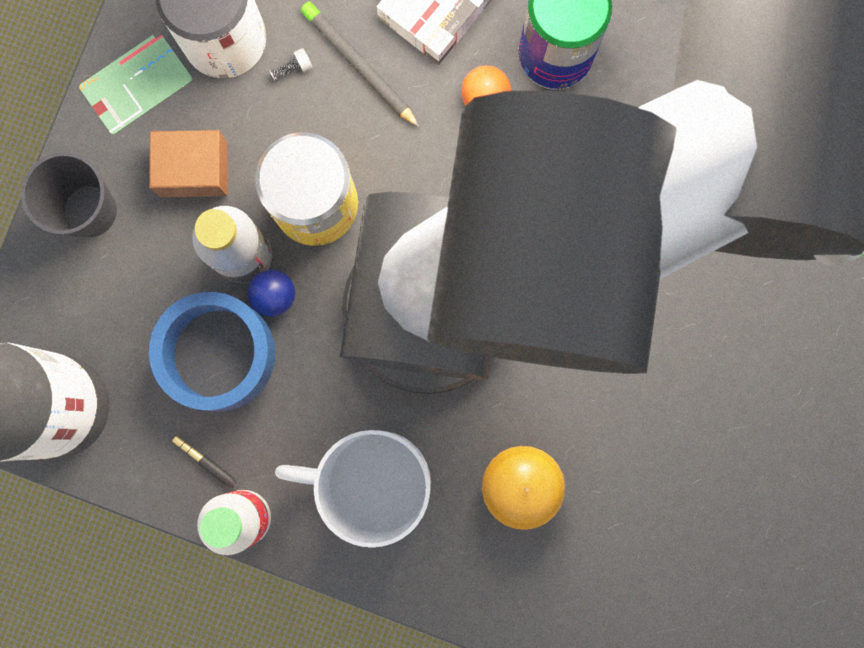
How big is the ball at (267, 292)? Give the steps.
True size ≈ 3.9 cm
Edges: (248, 292), (294, 292)
Size in pixels = 294 − 248 = 46 px
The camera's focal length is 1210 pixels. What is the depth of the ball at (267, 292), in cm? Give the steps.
Distance = focal length × true size / size in pixels = 1210 × 3.9 / 46 = 102.6 cm
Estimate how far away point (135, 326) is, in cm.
104.6
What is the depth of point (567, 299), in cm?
54.5
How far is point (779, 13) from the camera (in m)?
0.596
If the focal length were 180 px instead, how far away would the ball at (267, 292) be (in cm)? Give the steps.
Distance = focal length × true size / size in pixels = 180 × 3.9 / 46 = 15.3 cm
